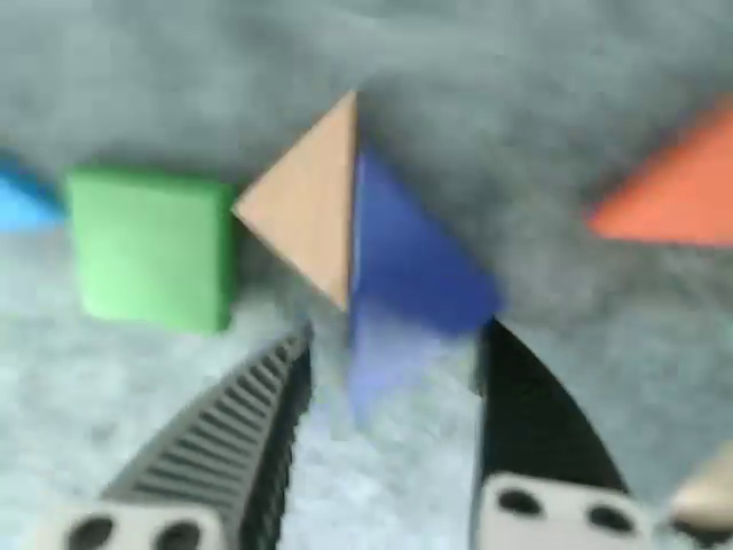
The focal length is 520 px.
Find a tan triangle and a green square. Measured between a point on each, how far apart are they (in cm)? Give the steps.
Tan triangle: at (308, 212), depth ≈ 10.9 cm
Green square: at (149, 246), depth ≈ 11.2 cm
Offset across the image ≈ 3.5 cm
Depth offset = 11.2 - 10.9 = 0.3 cm
Straight-line distance = √(offset across the image² + depth offset²) = √(3.5² + 0.3²) = 3.5 cm
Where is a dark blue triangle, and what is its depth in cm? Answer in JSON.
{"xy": [407, 259], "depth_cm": 11.3}
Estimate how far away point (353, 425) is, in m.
0.14
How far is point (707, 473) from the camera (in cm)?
13.9
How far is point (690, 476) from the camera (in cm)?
14.0
